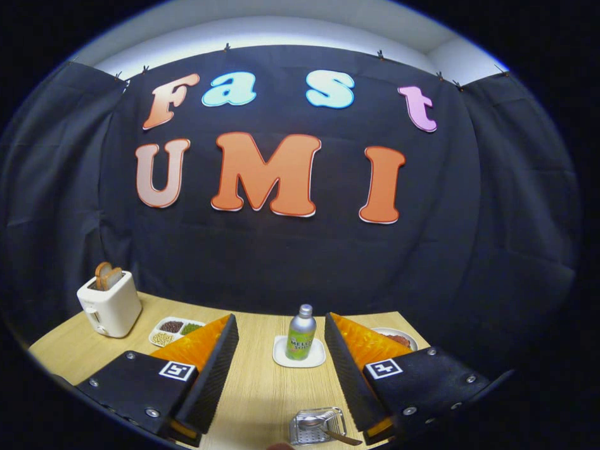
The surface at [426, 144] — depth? The depth is 65 cm.
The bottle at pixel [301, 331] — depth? The depth is 39 cm.
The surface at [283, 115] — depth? The depth is 64 cm.
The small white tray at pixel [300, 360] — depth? The depth is 42 cm.
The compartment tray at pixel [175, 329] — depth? The depth is 45 cm.
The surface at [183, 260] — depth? The depth is 73 cm.
